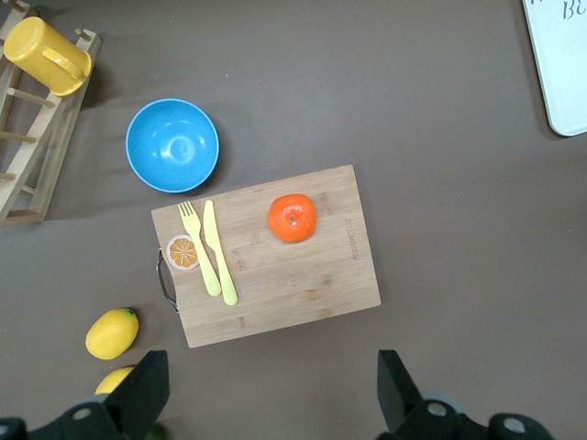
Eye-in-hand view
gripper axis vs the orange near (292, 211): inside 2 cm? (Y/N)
N.

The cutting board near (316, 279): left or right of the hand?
Right.

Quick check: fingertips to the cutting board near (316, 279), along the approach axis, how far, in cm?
41.5 cm.

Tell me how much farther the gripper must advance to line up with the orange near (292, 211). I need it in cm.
36.1 cm.

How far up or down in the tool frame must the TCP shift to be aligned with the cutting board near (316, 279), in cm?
Down: 6.5 cm.

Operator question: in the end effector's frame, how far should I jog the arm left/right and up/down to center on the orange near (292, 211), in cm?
Right: 0.3 cm, then up: 4.9 cm.

